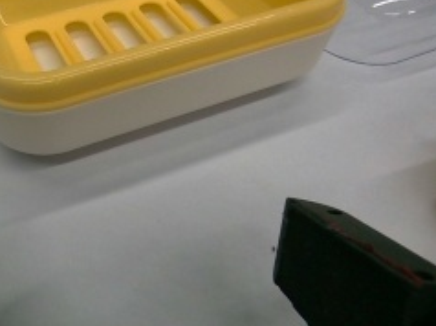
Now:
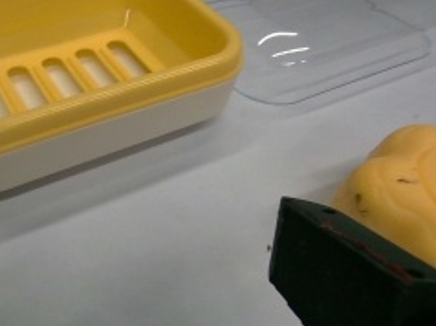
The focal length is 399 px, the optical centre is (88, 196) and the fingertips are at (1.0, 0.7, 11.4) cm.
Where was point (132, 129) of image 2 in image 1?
[209, 84]
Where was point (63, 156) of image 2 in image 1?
[130, 114]
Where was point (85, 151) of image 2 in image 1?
[154, 108]
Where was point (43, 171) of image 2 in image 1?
[106, 130]
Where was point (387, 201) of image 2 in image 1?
out of view
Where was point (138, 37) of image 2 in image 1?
out of view
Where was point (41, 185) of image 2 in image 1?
[101, 149]
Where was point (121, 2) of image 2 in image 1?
out of view
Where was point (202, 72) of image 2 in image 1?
[292, 20]
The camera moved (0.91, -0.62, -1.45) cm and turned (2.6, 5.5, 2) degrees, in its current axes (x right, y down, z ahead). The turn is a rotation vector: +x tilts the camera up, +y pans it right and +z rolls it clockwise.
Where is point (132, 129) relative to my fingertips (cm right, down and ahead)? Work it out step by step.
Same point in image 1: (209, 84)
Lens distortion: small
With the camera's turn undone = (209, 84) rotated by (-2.6, -5.5, -2) degrees = (164, 102)
Parallax in x = 164 - 132 = 32 px
Pixels from centre = 164 - 88 = 76 px
Depth = (focal length * move right - pixels from centre * move ahead) / parallax = (399 * 0.91 - 76 * (-1.45)) / 32 = (363.09 - (-110.2)) / 32 = 473.29 / 32 = 14.8 cm
Right of the camera = (x - centre x) * depth / focal length = (132 - 88) * 14.8 / 399 = 1.6 cm
Down from the camera = (y - centre y) * depth / focal length = (129 - 196) * 14.8 / 399 = -2.5 cm
From the fingertips = (right, down, depth) - fingertips = (1.6, -2.5, 14.8) - (1.0, 0.7, 11.4) = (0.6, -3.2, 3.4) cm
Is that point where the fingertips would close? no
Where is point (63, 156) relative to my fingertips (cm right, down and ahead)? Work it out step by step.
Same point in image 1: (130, 114)
Lens distortion: small
With the camera's turn undone = (130, 114) rotated by (-2.6, -5.5, -2) degrees = (89, 132)
Parallax in x = 89 - 63 = 26 px
Pixels from centre = 89 - 88 = 1 px
Depth = (focal length * move right - pixels from centre * move ahead) / parallax = (399 * 0.91 - 1 * (-1.45)) / 26 = (363.09 - (-1.45)) / 26 = 364.54 / 26 = 14.0 cm
Right of the camera = (x - centre x) * depth / focal length = (63 - 88) * 14.0 / 399 = -0.9 cm
Down from the camera = (y - centre y) * depth / focal length = (156 - 196) * 14.0 / 399 = -1.4 cm
From the fingertips = (right, down, depth) - fingertips = (-0.9, -1.4, 14.0) - (1.0, 0.7, 11.4) = (-1.9, -2.1, 2.6) cm
Is that point where the fingertips would close? no
